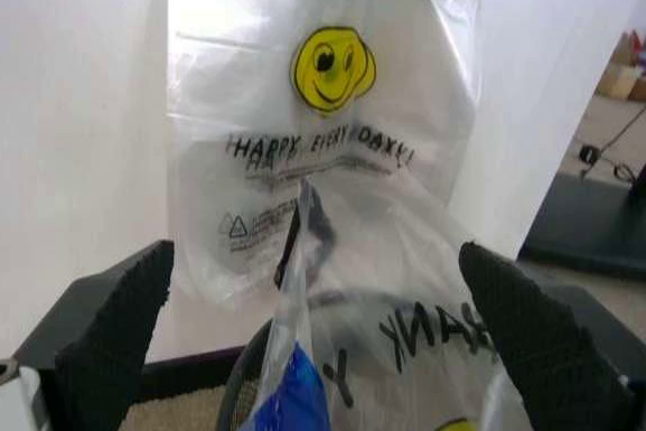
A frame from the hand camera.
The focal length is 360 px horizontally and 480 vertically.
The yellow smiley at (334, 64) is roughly 7 centimeters across.
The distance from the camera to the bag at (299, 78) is 33 centimeters.
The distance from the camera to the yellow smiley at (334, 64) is 34 centimeters.
